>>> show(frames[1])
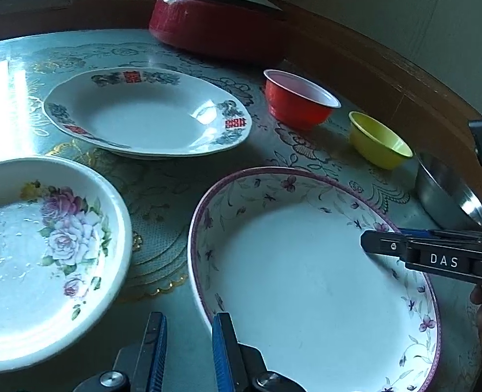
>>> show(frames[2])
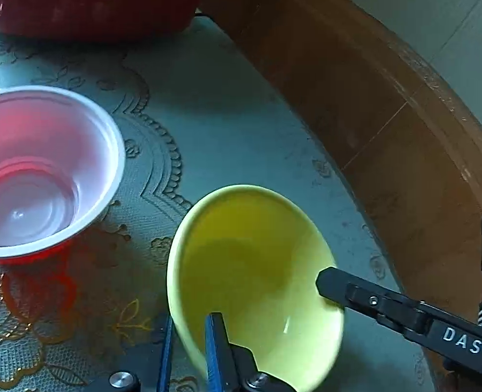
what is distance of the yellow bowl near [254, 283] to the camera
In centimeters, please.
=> 17.9 centimetres
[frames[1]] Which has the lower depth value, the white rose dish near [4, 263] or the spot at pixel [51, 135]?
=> The white rose dish near [4, 263]
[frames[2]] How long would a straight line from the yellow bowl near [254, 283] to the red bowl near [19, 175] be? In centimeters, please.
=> 16.8 centimetres
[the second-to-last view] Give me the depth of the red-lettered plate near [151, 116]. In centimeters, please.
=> 31.0 centimetres
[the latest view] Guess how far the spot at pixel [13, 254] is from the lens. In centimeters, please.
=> 8.6 centimetres
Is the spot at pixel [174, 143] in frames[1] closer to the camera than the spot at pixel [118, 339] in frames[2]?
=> No
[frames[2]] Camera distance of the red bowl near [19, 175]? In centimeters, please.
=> 15.7 centimetres
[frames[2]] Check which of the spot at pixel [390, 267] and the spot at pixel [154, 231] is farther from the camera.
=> The spot at pixel [390, 267]
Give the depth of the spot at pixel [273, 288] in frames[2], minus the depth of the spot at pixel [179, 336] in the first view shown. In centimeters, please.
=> 3.2 centimetres
